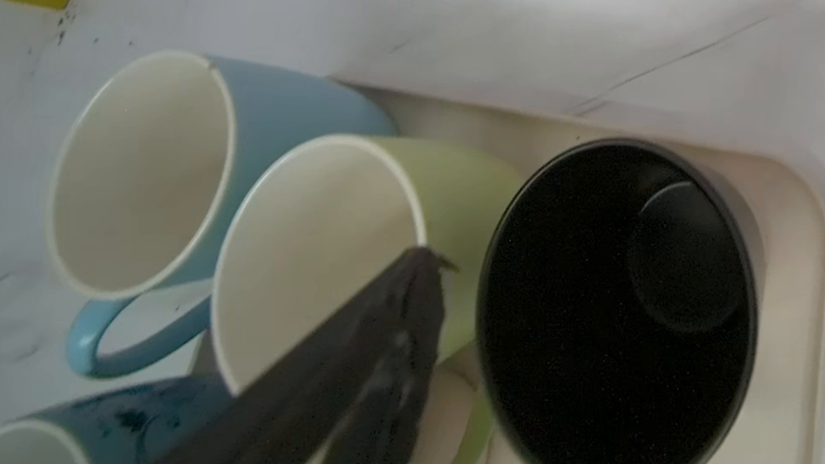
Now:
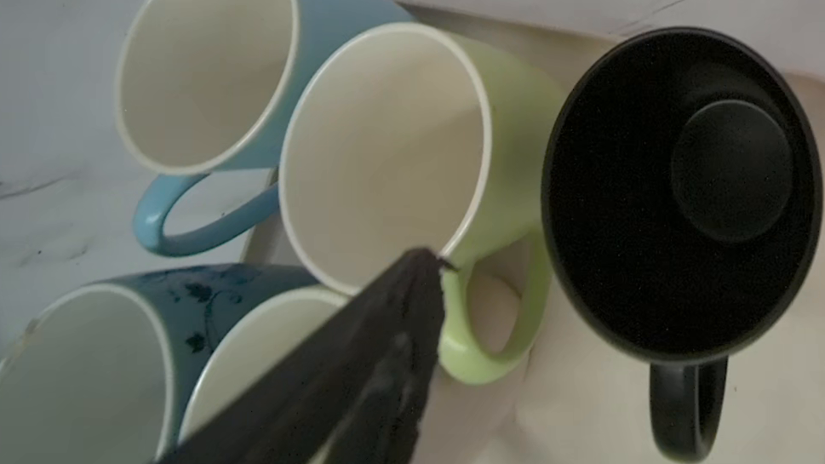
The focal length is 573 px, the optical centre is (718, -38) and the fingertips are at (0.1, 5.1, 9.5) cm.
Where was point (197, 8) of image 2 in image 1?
[132, 120]
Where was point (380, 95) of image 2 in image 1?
[320, 205]
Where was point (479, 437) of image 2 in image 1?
out of view
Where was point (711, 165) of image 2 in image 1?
[671, 248]
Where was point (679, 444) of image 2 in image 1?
out of view
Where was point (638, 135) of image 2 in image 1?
[588, 230]
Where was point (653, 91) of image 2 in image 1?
[600, 187]
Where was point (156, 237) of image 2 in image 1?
[89, 360]
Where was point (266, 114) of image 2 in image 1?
[202, 229]
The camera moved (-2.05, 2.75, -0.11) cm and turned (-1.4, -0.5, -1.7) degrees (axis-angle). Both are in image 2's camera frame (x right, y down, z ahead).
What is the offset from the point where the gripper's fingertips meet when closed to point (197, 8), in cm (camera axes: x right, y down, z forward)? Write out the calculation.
Same point in image 1: (132, 120)
Lens distortion: small, but non-square pixels can throw off triangulation
Estimated depth ≈ 23.9 cm
Right of the camera = (x - centre x) · depth / focal length = (197 - 718) · 23.9 / 573 = -21.7 cm
Down from the camera = (y - centre y) · depth / focal length = (8 - (-38)) · 23.9 / 573 = 1.9 cm
From the fingertips = (right, down, depth) - fingertips = (-21.7, 1.9, 23.9) - (0.1, 5.1, 9.5) = (-21.8, -3.2, 14.4) cm
Between the fingers? no
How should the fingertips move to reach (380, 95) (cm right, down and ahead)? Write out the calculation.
Same point in image 1: (320, 205)
Lens distortion: small, but non-square pixels can throw off triangulation
Estimated depth ≈ 22.8 cm
Right of the camera ≈ -13.5 cm
Down from the camera ≈ 5.0 cm
From the fingertips = (right, down, depth) - fingertips = (-13.5, 5.0, 22.8) - (0.1, 5.1, 9.5) = (-13.6, -0.1, 13.3) cm
Between the fingers? no
